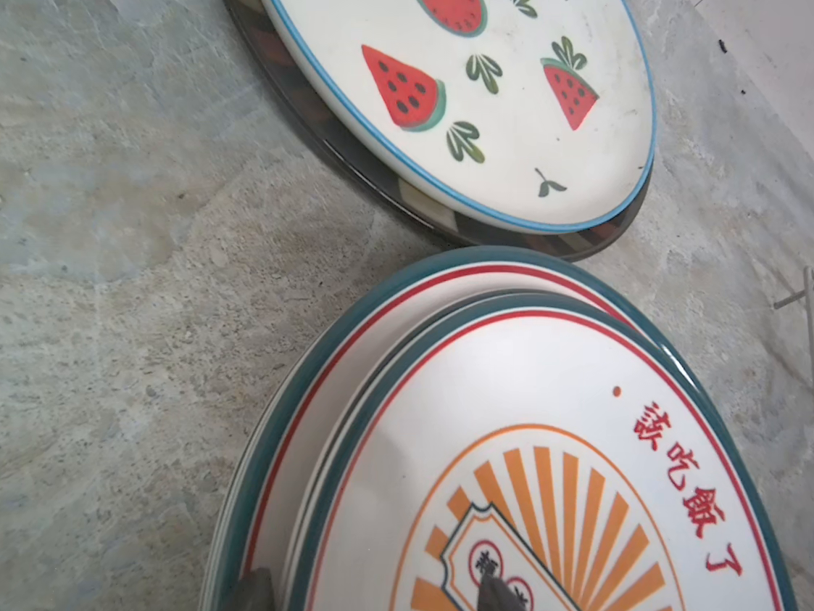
<question>Does the gripper lie to the left of the dark plate @ (317, 124)?
[a] No
[b] Yes</question>
<answer>a</answer>
<question>Does the distance between the lettered plate @ (312, 400) and the gripper's forward line exceed 1 cm?
[a] Yes
[b] No</question>
<answer>a</answer>
<question>On the screen, to get to the dark plate @ (317, 124), which vertical direction does the lettered plate @ (312, 400) need to take?
[a] up
[b] down</question>
<answer>a</answer>
